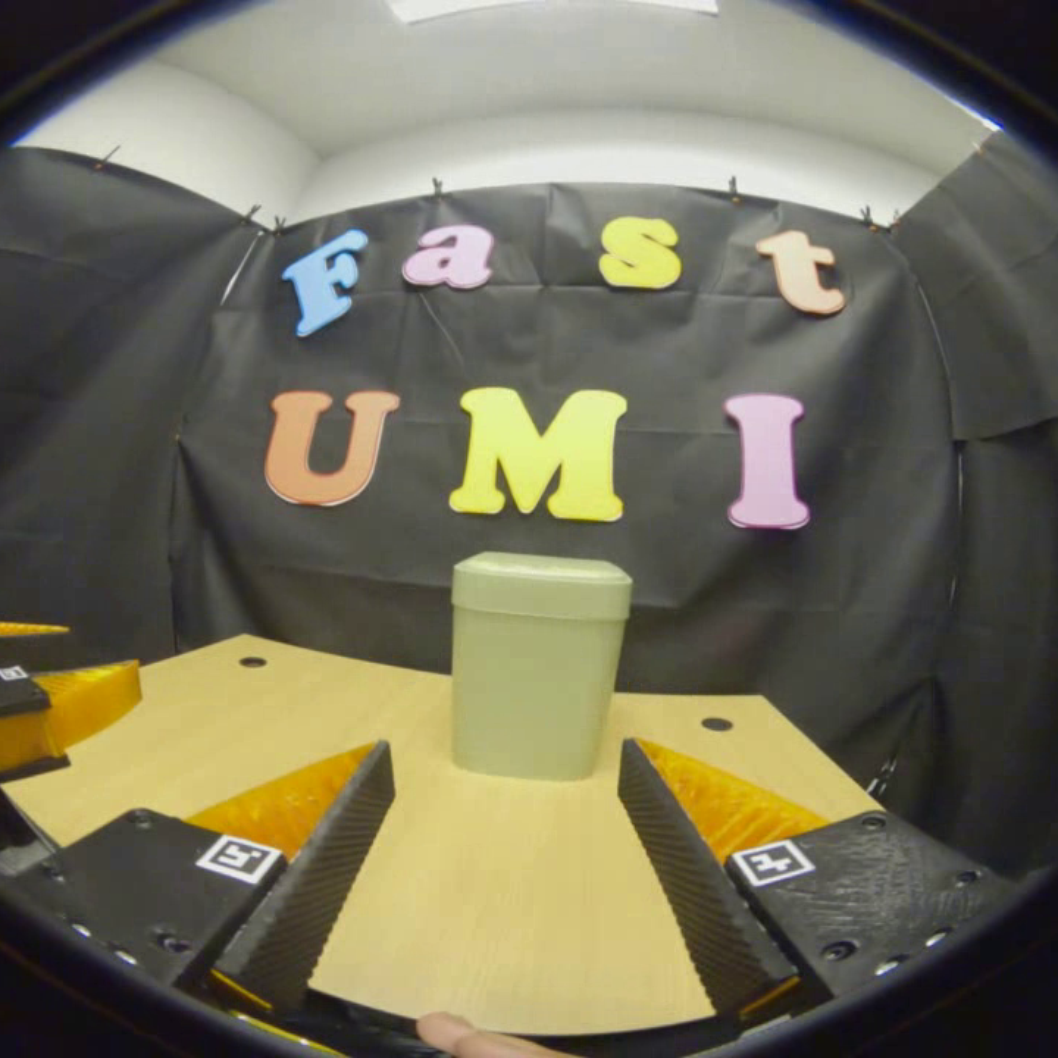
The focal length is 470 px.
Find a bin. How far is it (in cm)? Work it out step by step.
Position in the image: (537, 670)
Opposite edges: (452, 661), (616, 674)
Apparent size = sqrt((616 - 452)^2 + (674 - 661)^2) = 165 px
Physical size: about 18.9 cm
Depth = focal length * physical size / apparent size = 470 * 18.9 / 165 = 53.8 cm
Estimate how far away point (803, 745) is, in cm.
58.3
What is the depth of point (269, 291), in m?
1.01
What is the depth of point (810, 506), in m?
0.79
